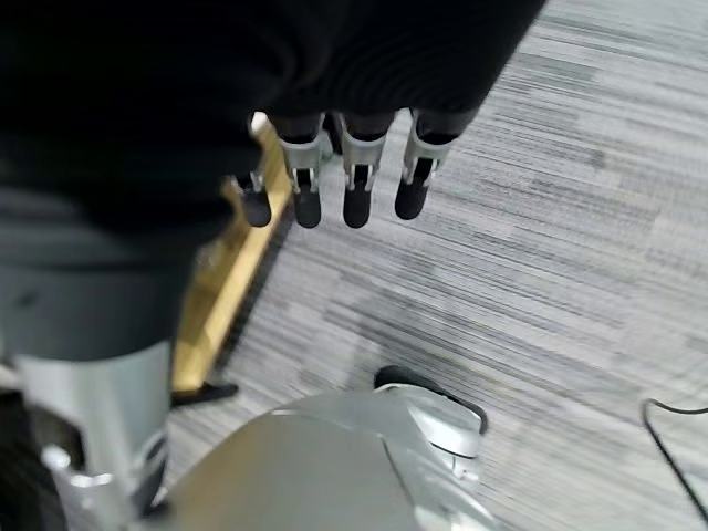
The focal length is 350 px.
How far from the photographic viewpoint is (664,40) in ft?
2.032

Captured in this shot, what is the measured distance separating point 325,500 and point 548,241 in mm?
600

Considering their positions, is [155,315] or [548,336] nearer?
[155,315]

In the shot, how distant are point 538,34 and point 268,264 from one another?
2.255 ft

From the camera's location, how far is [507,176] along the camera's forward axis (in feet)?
2.031

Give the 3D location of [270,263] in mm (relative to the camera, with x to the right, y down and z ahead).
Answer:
(-130, -36, 678)

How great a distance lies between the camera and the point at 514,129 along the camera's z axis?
0.636 metres

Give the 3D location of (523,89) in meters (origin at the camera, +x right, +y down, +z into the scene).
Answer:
(0.347, -0.360, 0.652)

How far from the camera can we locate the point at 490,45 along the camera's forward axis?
61mm

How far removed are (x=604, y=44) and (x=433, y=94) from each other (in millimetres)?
843

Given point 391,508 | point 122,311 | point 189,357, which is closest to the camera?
point 122,311

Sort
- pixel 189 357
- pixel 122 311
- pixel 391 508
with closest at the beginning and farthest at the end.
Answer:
1. pixel 122 311
2. pixel 391 508
3. pixel 189 357

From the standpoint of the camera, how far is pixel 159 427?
75mm

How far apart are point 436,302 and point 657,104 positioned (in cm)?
51.4

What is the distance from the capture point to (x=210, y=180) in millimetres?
56

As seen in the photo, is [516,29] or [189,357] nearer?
[516,29]

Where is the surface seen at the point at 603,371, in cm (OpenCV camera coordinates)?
(40.0, 13.3, 52.6)

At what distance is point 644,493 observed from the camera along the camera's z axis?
0.486 metres

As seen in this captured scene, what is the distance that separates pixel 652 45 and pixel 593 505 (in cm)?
78.5

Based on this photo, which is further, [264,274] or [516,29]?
[264,274]

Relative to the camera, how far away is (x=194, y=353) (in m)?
0.546

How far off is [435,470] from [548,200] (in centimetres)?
58.1

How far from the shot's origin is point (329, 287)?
25.17 inches
